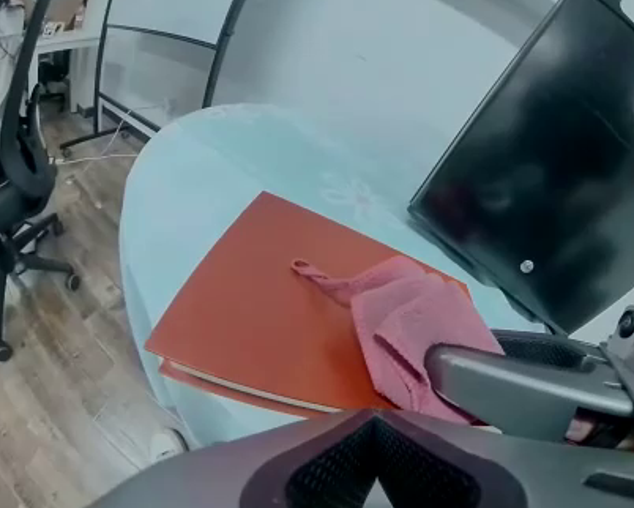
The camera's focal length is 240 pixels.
Give me the range from the camera to the point at x=237, y=257.
A) 8 cm B) 16 cm C) 35 cm D) 4 cm

B

Give me the range from the camera to the point at x=385, y=317.
A) 51 cm B) 12 cm C) 25 cm

B

Give me the range from the camera to the point at x=306, y=362.
A) 18 cm B) 13 cm

B

Give me the range from the camera to the point at x=578, y=401.
A) 4 cm B) 2 cm

A

Give me the range from the camera to the point at x=544, y=177.
A) 47 cm B) 23 cm C) 11 cm

B

Give me the range from the camera to the point at x=331, y=339.
A) 26 cm B) 14 cm C) 8 cm D) 4 cm

B

How long would a straight line from the point at x=194, y=158 to the point at x=544, y=177 be?
A) 24 cm B) 12 cm C) 47 cm

C

How far off is the point at x=194, y=158 from whoever took this picture?
A) 59 cm B) 16 cm C) 8 cm D) 31 cm

D

